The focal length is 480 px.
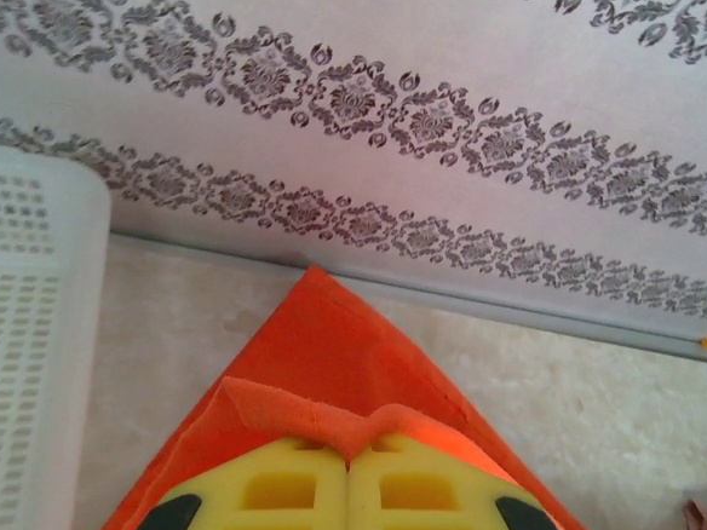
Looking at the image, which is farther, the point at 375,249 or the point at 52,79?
the point at 375,249

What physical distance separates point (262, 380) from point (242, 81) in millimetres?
245

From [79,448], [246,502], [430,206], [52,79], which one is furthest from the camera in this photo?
[430,206]

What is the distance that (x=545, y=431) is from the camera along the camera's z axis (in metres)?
0.492

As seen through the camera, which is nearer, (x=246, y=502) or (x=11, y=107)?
(x=246, y=502)

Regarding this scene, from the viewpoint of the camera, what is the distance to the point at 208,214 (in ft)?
1.427

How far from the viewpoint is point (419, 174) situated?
38.8cm

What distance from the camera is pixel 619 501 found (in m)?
0.482

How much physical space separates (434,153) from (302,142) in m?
0.101

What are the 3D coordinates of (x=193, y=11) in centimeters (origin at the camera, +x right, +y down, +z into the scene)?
(-9.2, -14.5, 27.1)

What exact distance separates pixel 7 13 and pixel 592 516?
617 millimetres

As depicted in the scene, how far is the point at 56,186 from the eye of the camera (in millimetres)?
341

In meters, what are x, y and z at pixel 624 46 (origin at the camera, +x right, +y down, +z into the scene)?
(0.162, -0.131, 0.287)

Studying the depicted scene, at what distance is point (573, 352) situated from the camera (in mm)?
555

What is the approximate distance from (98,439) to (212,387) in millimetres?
92

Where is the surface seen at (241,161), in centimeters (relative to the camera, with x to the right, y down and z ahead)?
(-8.9, -8.2, 37.7)

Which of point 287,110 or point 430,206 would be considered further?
point 430,206

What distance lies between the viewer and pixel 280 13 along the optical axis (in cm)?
27.2

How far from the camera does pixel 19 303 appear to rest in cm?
37.7

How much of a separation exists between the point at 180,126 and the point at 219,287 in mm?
159

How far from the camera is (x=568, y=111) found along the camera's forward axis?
33.1 cm

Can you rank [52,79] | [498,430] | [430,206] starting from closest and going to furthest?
1. [52,79]
2. [430,206]
3. [498,430]

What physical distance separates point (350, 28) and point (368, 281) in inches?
10.96
